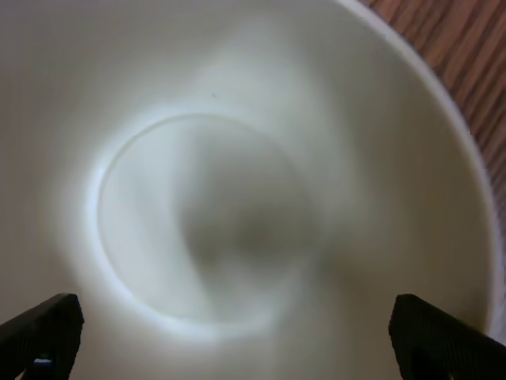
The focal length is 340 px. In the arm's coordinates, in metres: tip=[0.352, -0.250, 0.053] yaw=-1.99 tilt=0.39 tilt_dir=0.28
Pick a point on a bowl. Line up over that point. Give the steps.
Bowl: pixel (190, 159)
Going straight down, the gripper lands at: (264, 252)
Gap right in the picture ≈ -0.032 m
Gap up in the picture ≈ 0.040 m
Picture right, in the arm's axes = (cos(yaw), sin(yaw)) = (cos(-1.99), sin(-1.99)) = (-0.407, -0.913)
Picture up, in the arm's axes = (-sin(yaw), cos(yaw)) = (0.913, -0.407)
Move = gap right * picture right + gap up * picture up = -0.032 * (-0.407, -0.913) + 0.040 * (0.913, -0.407) = (0.050, 0.013) m
New position = tip + move = (0.352, -0.250) + (0.050, 0.013) = (0.402, -0.237) m
Length of the move = sqrt(0.050^2 + 0.013^2) = 0.052 m
Lined up already (within 0.02 m)? 0.052 >= 0.02, so no
